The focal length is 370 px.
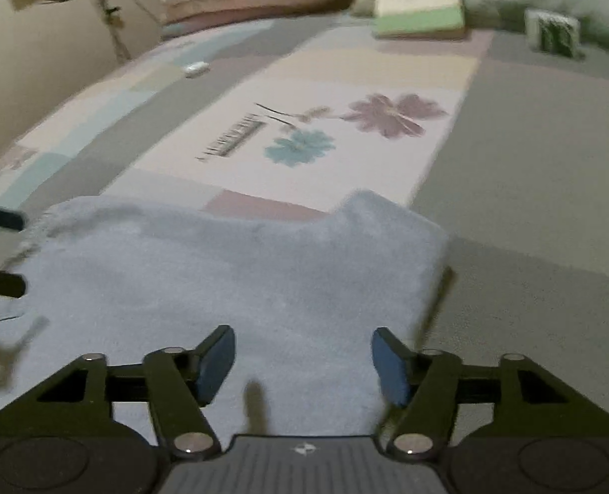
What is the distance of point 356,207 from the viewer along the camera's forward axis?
22.6 centimetres

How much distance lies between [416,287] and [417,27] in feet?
1.789

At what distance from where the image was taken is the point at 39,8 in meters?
1.137

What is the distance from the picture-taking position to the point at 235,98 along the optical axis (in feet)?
1.676

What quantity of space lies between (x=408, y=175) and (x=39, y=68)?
1.807 meters

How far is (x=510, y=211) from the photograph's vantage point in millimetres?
238

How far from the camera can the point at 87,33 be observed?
4.586 feet

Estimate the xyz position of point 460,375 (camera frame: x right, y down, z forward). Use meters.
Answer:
(0.041, 0.034, 0.087)

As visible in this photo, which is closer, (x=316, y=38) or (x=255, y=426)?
(x=255, y=426)

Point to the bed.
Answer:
[543, 216]

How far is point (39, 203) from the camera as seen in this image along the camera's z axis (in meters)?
0.464

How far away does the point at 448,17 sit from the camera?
1.675 feet

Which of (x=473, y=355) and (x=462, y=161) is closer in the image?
(x=473, y=355)

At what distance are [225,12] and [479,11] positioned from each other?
850mm

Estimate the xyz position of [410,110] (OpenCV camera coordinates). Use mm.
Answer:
(114, -148, 372)

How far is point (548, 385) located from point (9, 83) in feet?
6.303

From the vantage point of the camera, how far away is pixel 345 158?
0.334 metres

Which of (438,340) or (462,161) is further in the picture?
(462,161)
